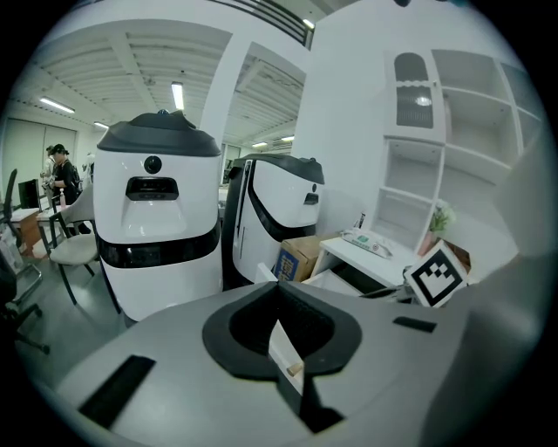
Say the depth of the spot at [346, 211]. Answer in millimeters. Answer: 904 millimeters
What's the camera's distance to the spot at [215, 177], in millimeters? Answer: 478 millimeters
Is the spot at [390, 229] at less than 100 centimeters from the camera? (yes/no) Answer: Yes
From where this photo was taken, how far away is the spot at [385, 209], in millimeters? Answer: 672 millimeters
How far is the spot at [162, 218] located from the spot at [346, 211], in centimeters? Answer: 104.5 centimeters
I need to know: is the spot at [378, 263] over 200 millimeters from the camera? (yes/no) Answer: Yes
